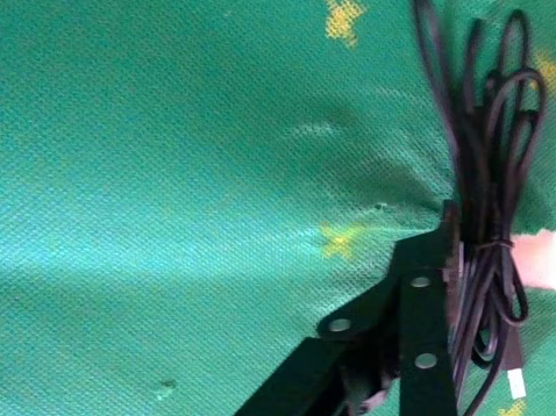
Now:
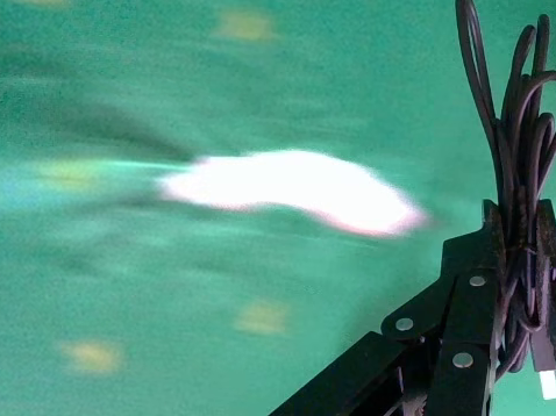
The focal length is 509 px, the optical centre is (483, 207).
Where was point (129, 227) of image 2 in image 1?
hidden
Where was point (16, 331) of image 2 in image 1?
hidden
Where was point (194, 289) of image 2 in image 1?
hidden
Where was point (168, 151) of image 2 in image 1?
hidden
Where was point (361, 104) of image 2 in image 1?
out of view
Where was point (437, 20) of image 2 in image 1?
out of view
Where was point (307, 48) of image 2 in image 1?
out of view
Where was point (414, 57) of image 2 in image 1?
out of view
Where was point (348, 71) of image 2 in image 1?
out of view
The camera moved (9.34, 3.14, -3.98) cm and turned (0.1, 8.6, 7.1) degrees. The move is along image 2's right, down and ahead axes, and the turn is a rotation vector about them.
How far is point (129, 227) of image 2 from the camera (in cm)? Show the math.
Same point in image 1: hidden, so can't triangulate
Depth by eye ≈ 20.7 cm
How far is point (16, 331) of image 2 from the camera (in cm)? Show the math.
Same point in image 1: hidden, so can't triangulate
Depth by eye ≈ 19.7 cm
